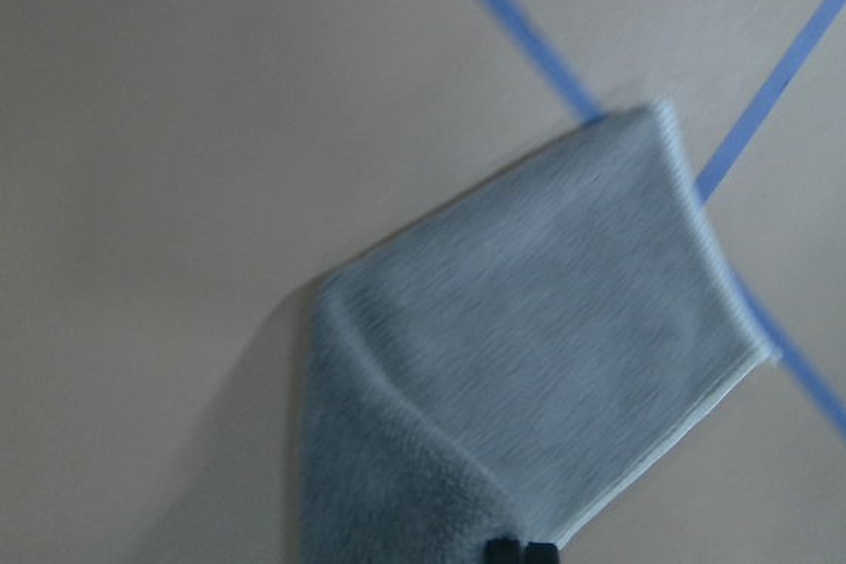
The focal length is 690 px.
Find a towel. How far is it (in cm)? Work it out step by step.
Pixel: (521, 350)
Endpoints: (302, 493), (719, 249)
Size in the image = sqrt((719 - 302)**2 + (493 - 249)**2) = 483 px
Real size ~ 19.1 cm
Depth = focal length * real size / size in the image = 690 * 19.1 / 483 = 27.3 cm
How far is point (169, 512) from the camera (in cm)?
20.5
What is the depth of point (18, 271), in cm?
19.4
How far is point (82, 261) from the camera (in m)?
0.201
